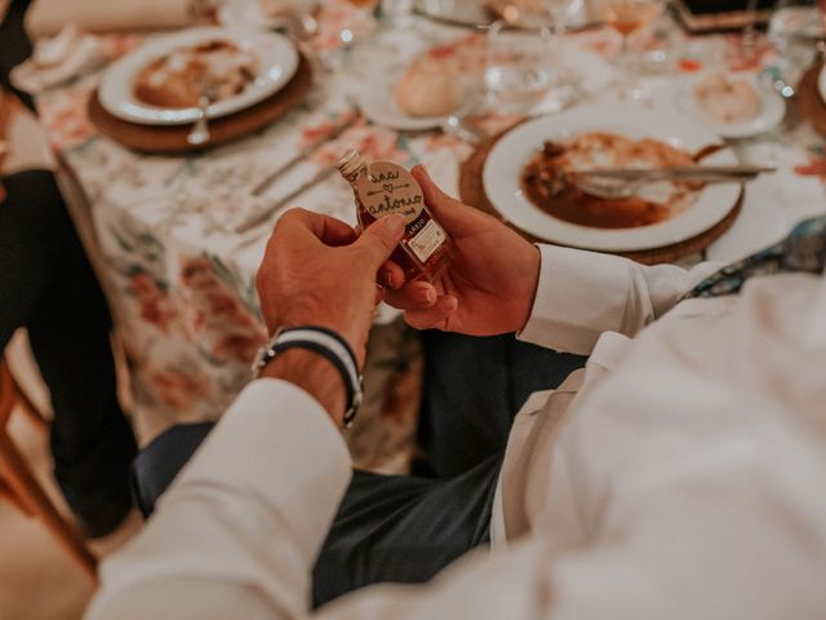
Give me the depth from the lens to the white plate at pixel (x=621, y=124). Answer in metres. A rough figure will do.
1.36 m.
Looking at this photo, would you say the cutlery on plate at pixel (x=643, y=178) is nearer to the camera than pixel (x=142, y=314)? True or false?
True.
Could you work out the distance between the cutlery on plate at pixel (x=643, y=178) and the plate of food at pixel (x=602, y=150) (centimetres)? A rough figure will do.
9 cm.
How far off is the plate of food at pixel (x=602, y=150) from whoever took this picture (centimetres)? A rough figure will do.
133 cm.
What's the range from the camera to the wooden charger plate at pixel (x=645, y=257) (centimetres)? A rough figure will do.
119 cm.
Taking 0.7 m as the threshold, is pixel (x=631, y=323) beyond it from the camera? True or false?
True.
